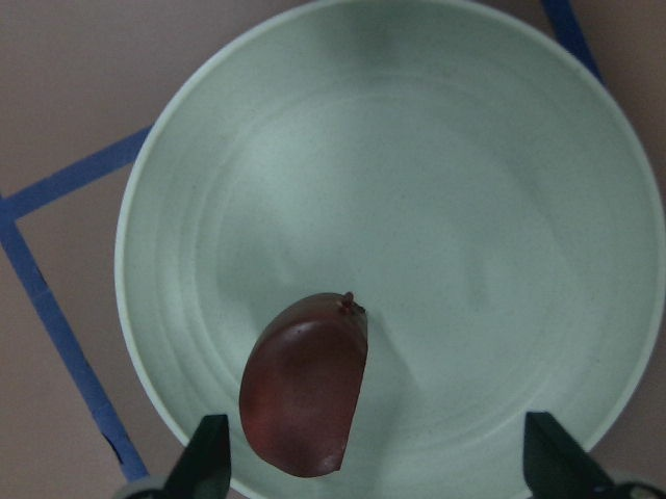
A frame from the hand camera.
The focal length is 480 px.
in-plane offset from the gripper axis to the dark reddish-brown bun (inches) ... left: 0.9 / up: 0.5
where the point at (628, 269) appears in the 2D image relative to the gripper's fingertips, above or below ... above
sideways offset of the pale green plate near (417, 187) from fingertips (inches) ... right: 0.8
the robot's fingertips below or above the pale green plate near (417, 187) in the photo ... below
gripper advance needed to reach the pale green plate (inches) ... 1.6
